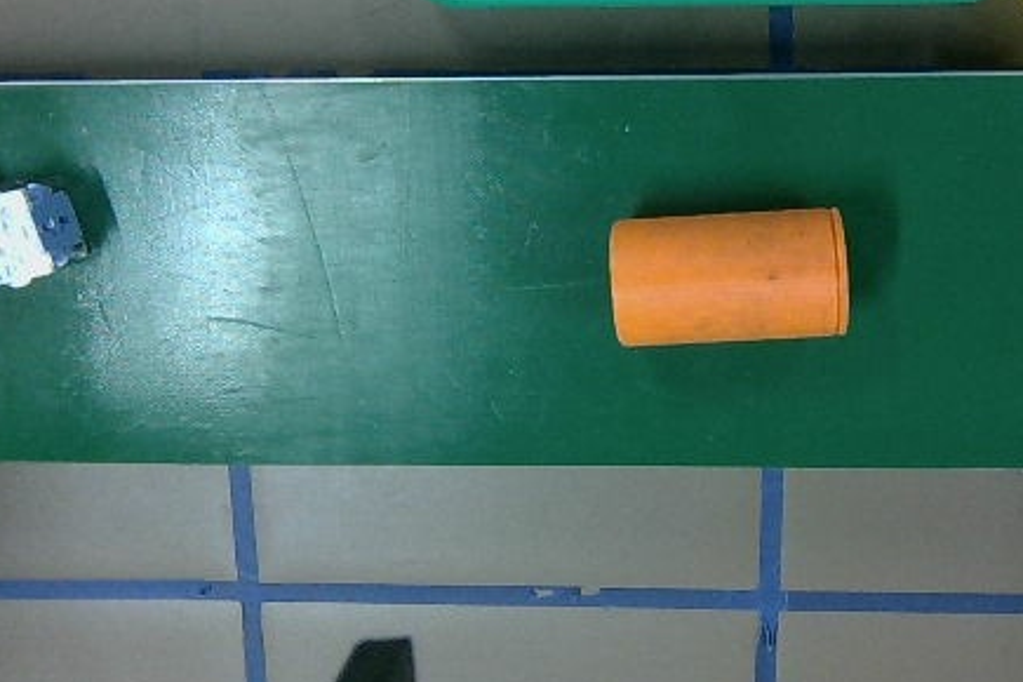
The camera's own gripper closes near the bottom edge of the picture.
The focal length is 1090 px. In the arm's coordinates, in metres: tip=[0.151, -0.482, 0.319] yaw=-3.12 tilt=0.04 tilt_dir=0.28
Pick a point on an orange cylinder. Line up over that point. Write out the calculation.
Orange cylinder: at (737, 276)
Spot straight below the gripper: (724, 346)
Offset right in the picture: about 0.005 m
Offset up in the picture: about 0.026 m
Picture right, in the arm's axes = (cos(yaw), sin(yaw)) = (cos(-3.12), sin(-3.12)) = (-1.000, -0.022)
Picture up, in the arm's axes = (-sin(yaw), cos(yaw)) = (0.022, -1.000)
Move = offset right * picture right + offset up * picture up = 0.005 * (-1.000, -0.022) + 0.026 * (0.022, -1.000) = (-0.004, -0.026) m
New position = tip + move = (0.151, -0.482) + (-0.004, -0.026) = (0.147, -0.508) m
Length of the move = sqrt((-0.004)^2 + (-0.026)^2) = 0.026 m
Lined up already (within 0.02 m)? 0.026 >= 0.02, so no
